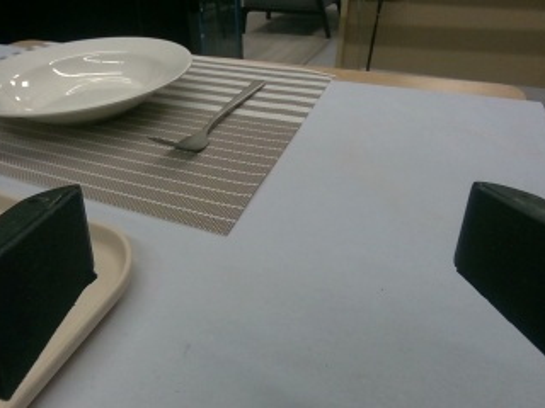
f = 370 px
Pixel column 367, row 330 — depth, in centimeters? 16.4cm
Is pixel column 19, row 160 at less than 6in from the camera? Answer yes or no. no
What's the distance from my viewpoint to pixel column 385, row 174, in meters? 0.261m
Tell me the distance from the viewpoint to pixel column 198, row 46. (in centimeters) 155.0cm
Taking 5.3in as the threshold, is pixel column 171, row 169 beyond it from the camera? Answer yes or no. yes
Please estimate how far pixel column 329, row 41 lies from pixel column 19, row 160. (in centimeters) 296.0cm
